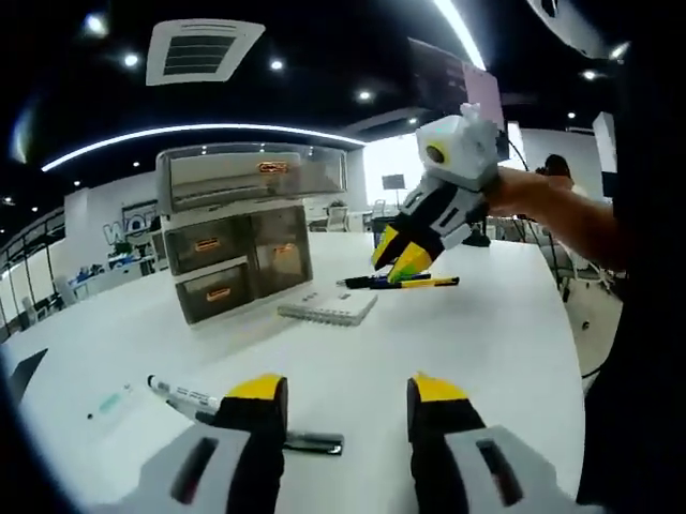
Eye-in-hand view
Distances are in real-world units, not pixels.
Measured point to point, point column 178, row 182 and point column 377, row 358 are 23.1 cm apart.
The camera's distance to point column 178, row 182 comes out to 14.0 cm.
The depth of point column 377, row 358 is 18.6 cm.
